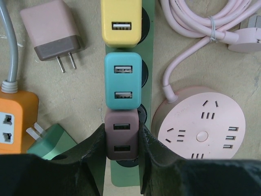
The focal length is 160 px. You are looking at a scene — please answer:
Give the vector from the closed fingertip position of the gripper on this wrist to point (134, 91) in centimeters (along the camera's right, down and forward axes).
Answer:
(1.0, -3.0, -3.7)

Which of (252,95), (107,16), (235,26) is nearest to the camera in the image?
(107,16)

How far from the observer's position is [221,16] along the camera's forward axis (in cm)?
16.2

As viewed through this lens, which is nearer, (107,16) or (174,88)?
(107,16)

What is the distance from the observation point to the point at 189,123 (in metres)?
0.178

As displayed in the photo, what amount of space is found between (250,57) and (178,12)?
0.375 ft

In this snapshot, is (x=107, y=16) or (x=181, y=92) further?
(x=181, y=92)

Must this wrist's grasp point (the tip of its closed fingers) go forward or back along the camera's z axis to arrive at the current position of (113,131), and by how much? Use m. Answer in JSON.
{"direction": "back", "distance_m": 0.031}

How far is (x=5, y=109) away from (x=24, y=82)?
0.038m

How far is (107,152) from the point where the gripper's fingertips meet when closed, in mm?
68

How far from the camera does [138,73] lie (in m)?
0.108

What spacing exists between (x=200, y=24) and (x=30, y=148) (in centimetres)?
21.0

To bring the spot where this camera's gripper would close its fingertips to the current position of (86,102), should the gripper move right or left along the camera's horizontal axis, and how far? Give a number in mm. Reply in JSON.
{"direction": "left", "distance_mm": 47}

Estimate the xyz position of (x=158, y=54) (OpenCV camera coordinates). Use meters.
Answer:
(0.029, -0.051, 0.181)

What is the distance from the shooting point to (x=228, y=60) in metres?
0.192

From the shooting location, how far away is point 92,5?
160 mm

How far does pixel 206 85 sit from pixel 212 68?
0.022 m

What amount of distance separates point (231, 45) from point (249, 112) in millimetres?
104

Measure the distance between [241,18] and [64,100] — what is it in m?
0.209

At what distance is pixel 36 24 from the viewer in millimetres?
137

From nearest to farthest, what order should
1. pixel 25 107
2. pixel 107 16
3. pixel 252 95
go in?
pixel 107 16, pixel 25 107, pixel 252 95

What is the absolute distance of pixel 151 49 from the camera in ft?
0.497

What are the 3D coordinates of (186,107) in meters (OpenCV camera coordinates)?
(0.058, 0.009, 0.171)

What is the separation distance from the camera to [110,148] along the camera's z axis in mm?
86

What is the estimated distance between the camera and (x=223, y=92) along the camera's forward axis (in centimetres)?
20.3

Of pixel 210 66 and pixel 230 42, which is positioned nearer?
pixel 230 42

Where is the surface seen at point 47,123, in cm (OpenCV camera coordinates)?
(-10.3, 2.9, 19.0)
